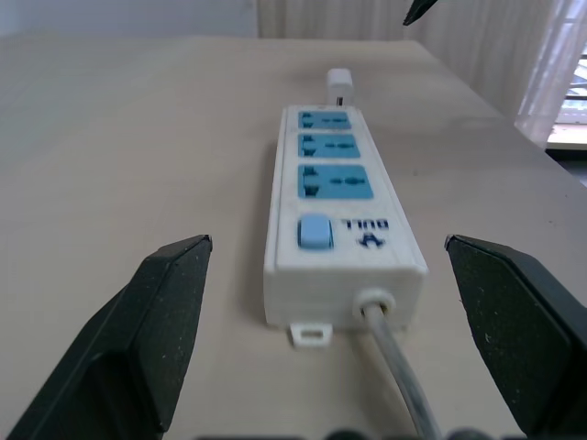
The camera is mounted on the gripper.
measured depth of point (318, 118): 24.1 centimetres
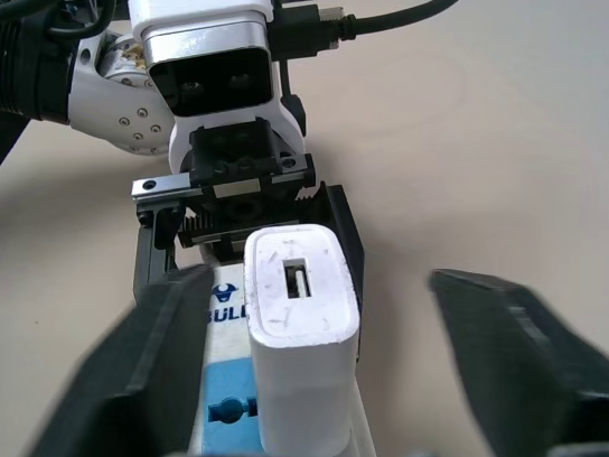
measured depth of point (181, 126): 17.1 centimetres
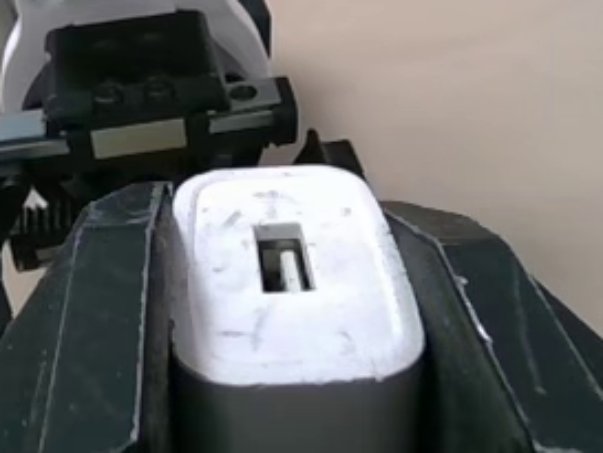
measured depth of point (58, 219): 17.6 centimetres
